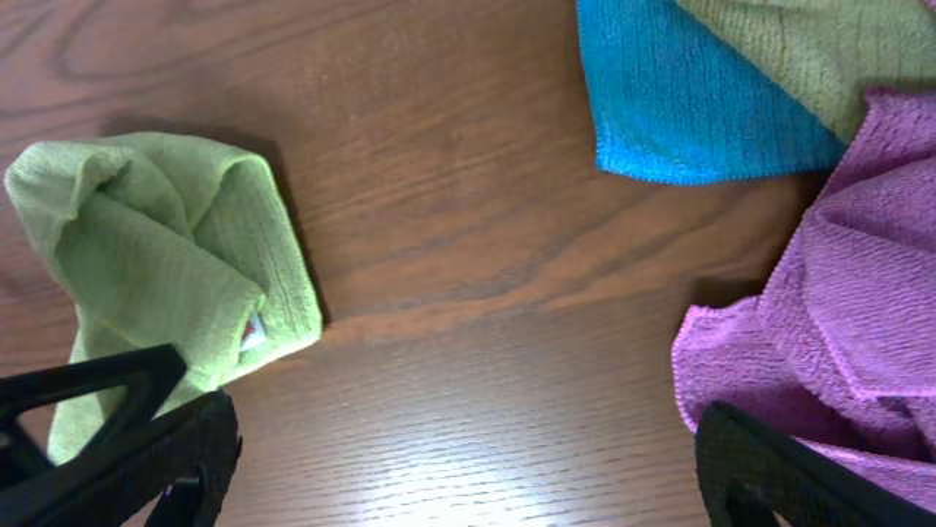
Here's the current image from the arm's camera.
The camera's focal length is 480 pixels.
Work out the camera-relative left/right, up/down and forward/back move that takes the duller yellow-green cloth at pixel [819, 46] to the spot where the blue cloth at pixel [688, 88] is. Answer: left by 0.047 m / down by 0.011 m / forward by 0.022 m
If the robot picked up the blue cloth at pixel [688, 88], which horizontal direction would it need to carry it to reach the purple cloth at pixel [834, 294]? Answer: right
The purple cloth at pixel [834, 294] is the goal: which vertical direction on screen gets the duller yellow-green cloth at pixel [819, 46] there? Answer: down
